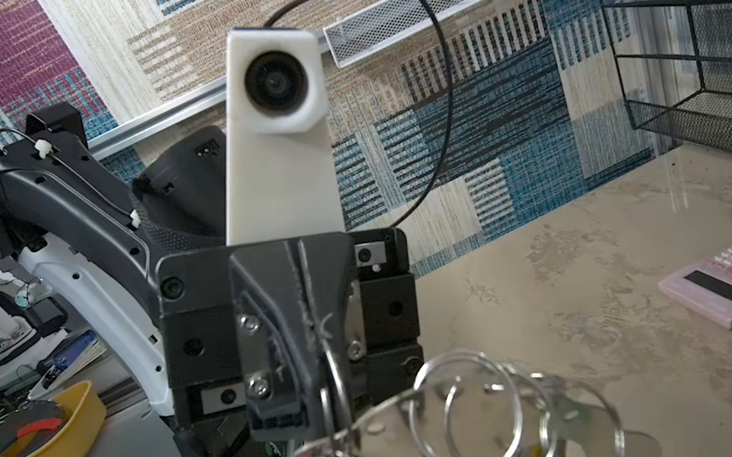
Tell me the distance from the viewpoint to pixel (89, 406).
78 cm
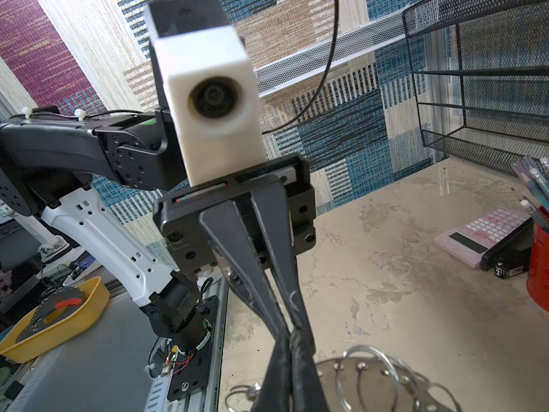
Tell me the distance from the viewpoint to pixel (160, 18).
9 cm
